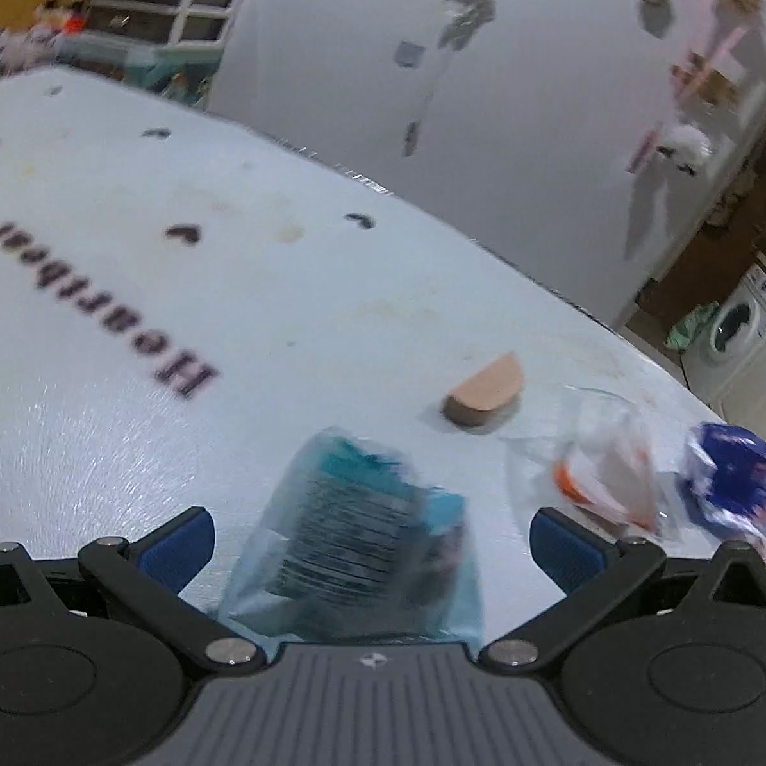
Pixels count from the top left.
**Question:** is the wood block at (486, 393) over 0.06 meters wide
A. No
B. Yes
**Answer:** A.

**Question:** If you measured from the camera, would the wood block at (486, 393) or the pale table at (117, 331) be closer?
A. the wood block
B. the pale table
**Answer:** B.

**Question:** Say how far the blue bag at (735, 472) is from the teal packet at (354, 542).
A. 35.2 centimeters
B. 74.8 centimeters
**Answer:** A.

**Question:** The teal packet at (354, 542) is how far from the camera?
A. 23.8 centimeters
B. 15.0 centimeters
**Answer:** B.

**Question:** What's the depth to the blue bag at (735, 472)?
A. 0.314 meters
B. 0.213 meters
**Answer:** A.

